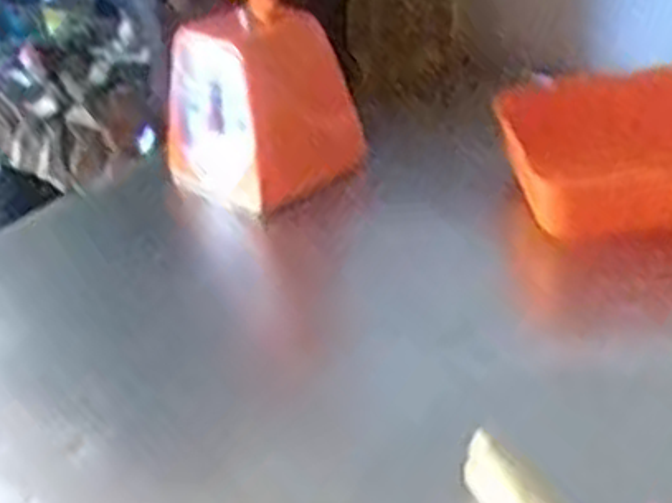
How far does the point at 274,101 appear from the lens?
0.772m

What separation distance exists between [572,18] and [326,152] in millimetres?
316

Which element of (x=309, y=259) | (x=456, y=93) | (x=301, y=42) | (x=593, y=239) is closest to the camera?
(x=593, y=239)

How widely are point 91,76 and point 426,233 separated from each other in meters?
0.372

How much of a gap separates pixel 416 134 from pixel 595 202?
35.3 centimetres

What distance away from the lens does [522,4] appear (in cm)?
100.9

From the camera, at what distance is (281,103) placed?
0.775 metres

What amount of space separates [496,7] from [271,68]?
31.7cm

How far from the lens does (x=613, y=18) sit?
100.9cm

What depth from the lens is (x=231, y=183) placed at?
2.773ft

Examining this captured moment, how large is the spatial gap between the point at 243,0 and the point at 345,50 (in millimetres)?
210

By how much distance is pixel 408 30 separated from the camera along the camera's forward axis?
3.304ft

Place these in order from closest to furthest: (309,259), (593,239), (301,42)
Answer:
(593,239) < (301,42) < (309,259)

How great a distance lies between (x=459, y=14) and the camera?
1.010 meters

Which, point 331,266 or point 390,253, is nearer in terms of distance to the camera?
point 331,266

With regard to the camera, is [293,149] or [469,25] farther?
[469,25]

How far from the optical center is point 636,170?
719mm

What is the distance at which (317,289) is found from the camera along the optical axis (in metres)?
0.969

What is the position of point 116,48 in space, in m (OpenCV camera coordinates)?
(-0.216, -0.200, 1.107)

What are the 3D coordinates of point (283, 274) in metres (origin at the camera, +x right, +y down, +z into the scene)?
(-0.044, 0.019, 0.932)

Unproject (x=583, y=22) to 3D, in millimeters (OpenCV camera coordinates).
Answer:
(221, -205, 1013)
